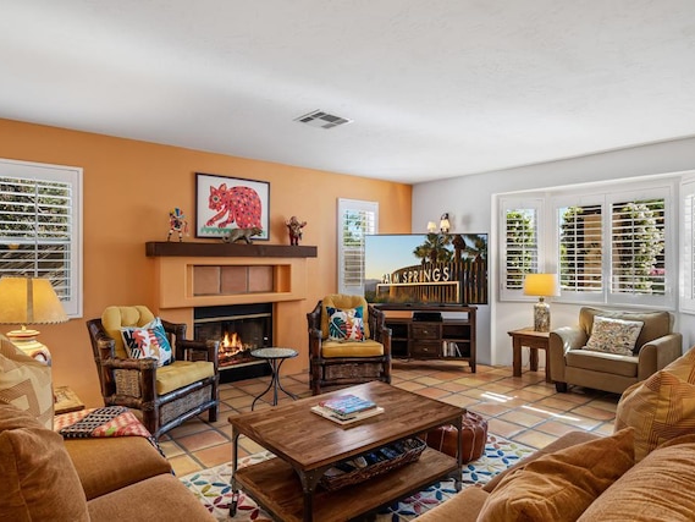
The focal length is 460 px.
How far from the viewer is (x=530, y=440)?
3.42m

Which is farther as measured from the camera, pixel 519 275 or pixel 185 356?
pixel 519 275

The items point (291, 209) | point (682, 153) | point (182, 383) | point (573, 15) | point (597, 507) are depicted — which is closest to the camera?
point (597, 507)

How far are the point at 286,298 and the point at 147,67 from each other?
118 inches

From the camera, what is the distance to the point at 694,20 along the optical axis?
2.21 m

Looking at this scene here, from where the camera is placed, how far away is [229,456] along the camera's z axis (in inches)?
125

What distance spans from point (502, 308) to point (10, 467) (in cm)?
557

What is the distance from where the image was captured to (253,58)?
263 centimetres

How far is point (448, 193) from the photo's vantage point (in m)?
6.34

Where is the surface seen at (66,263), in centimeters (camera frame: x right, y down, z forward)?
(-244, 2, 400)

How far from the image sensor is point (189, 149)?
4698 mm

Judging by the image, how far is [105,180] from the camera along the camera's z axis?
4.19 meters

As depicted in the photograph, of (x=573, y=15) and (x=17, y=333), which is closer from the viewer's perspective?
(x=573, y=15)

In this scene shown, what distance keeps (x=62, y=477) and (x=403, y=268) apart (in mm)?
4759

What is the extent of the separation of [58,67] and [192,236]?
7.15ft

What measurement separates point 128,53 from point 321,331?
122 inches

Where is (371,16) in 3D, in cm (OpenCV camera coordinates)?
(12, -116, 218)

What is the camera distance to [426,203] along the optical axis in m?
6.64

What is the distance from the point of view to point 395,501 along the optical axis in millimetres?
2260

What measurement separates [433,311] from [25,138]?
175 inches

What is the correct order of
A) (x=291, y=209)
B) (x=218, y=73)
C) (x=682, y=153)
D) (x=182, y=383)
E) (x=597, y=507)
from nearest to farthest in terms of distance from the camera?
(x=597, y=507)
(x=218, y=73)
(x=182, y=383)
(x=682, y=153)
(x=291, y=209)

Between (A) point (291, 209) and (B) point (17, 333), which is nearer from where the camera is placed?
(B) point (17, 333)

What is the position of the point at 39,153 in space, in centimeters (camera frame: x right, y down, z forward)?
(-258, -90, 386)
